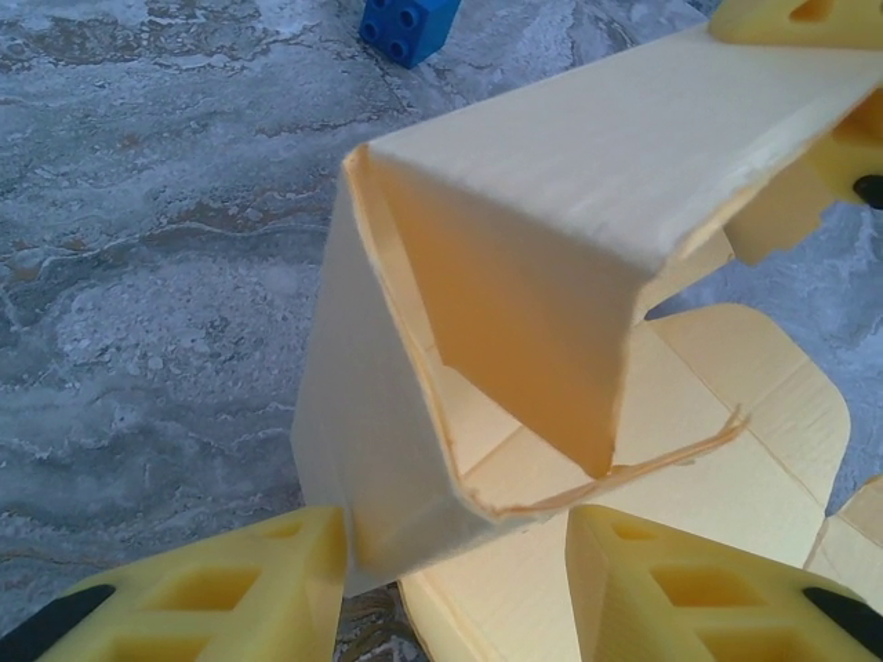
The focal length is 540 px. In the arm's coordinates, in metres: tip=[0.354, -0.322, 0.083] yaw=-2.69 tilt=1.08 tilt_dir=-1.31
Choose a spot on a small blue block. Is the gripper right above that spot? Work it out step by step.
Small blue block: at (409, 24)
Where the gripper would land: (455, 535)
Gap right in the picture ≈ -0.010 m
Gap up in the picture ≈ 0.238 m
Picture right, in the arm's axes = (cos(yaw), sin(yaw)) = (cos(-2.69), sin(-2.69)) = (-0.900, -0.436)
Picture up, in the arm's axes = (-sin(yaw), cos(yaw)) = (0.436, -0.900)
Move = gap right * picture right + gap up * picture up = -0.010 * (-0.900, -0.436) + 0.238 * (0.436, -0.900) = (0.113, -0.210) m
Goal = tip + move = (0.354, -0.322) + (0.113, -0.210) = (0.467, -0.532) m
Distance to move = sqrt(0.113^2 + (-0.210)^2) = 0.238 m
Lined up (within 0.02 m)? 0.238 >= 0.02, so no
